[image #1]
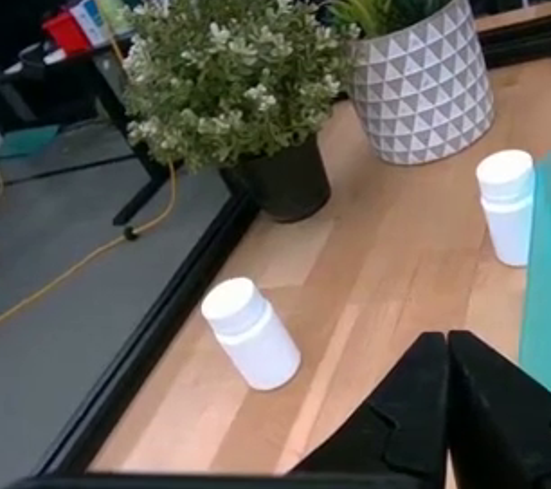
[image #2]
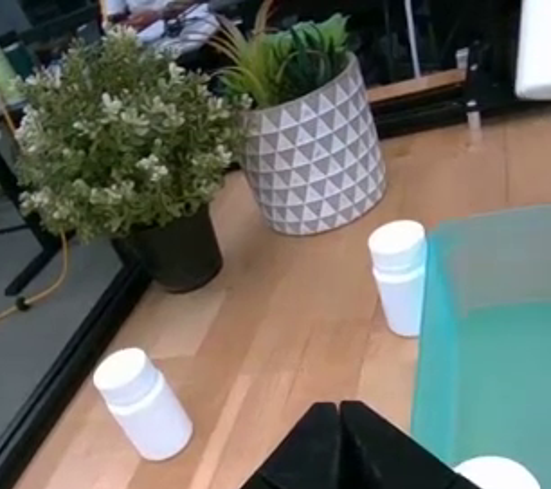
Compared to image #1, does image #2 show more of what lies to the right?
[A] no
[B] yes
B

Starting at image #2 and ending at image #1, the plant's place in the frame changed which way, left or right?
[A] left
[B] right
B

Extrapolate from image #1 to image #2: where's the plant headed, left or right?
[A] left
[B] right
A

